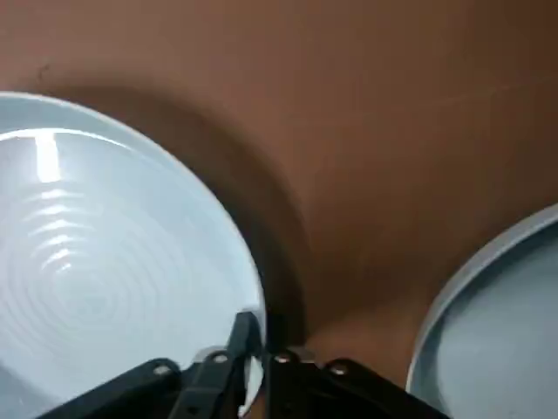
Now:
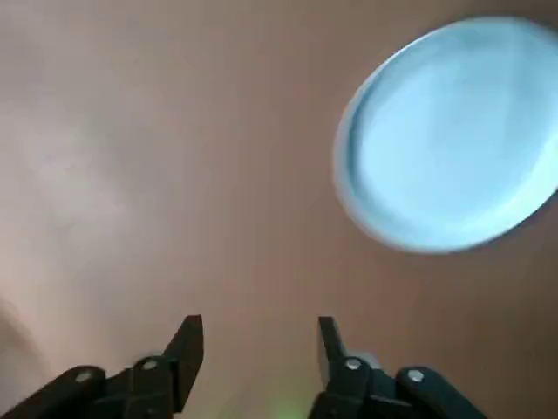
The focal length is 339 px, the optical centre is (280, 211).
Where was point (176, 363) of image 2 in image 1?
on the gripper
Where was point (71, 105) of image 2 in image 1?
out of view
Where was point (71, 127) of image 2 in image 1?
out of view
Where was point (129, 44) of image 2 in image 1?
[57, 29]
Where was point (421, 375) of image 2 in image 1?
on the gripper
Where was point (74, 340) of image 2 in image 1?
out of view
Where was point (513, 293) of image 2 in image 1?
out of view
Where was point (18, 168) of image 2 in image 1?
out of view
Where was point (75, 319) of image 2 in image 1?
out of view
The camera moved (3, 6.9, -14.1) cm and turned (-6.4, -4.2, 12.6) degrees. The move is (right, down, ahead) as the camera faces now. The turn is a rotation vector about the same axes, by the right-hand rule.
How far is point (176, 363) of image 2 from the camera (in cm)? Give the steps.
In image 1: it moves with the camera, so can't triangulate
Depth ≈ 11.0 cm
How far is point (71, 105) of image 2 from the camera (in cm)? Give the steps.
In image 1: out of view, so can't triangulate
Depth ≈ 29.6 cm
